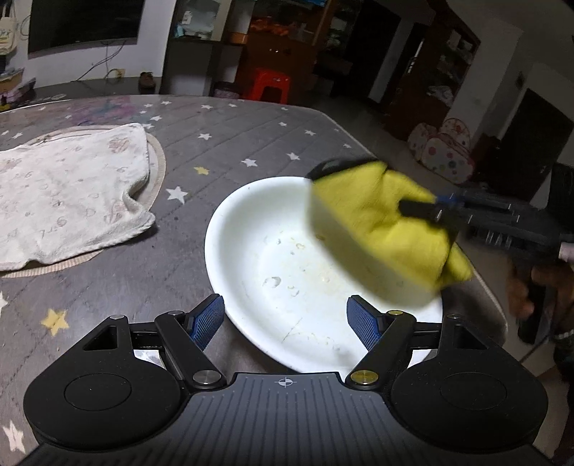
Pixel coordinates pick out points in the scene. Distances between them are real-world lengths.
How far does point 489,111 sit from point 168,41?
3879 millimetres

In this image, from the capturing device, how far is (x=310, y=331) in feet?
0.672

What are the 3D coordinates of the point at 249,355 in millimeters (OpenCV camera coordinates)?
(-26, 89, 182)

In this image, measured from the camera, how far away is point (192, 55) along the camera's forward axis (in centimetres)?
167.8

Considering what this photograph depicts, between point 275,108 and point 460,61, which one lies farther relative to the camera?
point 460,61

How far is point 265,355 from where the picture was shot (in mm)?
185

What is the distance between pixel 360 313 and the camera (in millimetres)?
115

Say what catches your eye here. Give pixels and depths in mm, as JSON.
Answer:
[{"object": "white bowl", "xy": [287, 272], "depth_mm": 243}, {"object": "round mat", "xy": [158, 168], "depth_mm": 309}, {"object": "grey quilted mattress", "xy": [251, 143], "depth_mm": 423}, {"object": "pale patterned towel", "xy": [67, 193], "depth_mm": 232}]

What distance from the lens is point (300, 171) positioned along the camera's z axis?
15.74 inches

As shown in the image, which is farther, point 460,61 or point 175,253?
point 460,61

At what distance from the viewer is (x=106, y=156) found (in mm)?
298

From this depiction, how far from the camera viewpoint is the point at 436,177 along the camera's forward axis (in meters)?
2.813

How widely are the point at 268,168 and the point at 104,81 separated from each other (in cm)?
209.6

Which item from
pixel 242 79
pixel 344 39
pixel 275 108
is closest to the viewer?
pixel 275 108

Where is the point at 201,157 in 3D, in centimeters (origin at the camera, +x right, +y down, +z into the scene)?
(-11.6, -10.8, 35.3)

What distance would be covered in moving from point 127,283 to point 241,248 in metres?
0.103

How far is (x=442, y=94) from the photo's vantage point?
2975 mm

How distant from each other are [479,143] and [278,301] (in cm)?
420.1
